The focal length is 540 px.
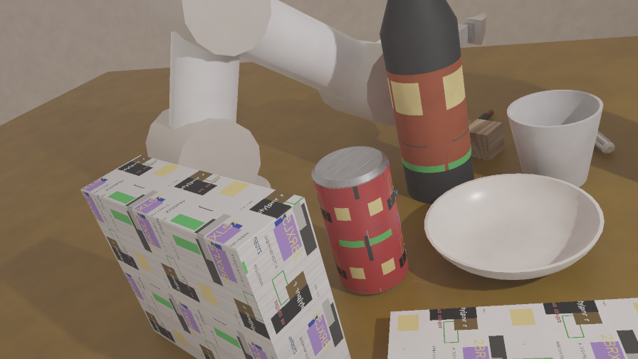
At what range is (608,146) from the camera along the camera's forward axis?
584mm

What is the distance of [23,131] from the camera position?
1218mm

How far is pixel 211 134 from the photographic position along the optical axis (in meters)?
0.55

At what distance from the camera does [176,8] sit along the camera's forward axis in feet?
1.69

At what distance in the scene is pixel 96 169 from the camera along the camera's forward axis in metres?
0.91

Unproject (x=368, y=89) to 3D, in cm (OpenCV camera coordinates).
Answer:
(5.7, -10.3, 61.3)

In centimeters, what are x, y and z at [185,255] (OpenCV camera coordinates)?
(-9.0, 5.1, 35.9)

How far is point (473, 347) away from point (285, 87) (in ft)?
2.47

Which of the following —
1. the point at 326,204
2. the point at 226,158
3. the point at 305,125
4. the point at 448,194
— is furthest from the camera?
the point at 305,125

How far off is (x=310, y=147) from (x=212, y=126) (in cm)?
25.4

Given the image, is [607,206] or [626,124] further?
[626,124]

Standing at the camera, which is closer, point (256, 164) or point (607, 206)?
point (607, 206)

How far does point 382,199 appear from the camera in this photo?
17.32 inches

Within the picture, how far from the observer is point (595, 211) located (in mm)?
463

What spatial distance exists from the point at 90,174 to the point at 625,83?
2.712 feet

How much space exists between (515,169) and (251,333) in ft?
1.27

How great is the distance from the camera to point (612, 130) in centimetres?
63.3
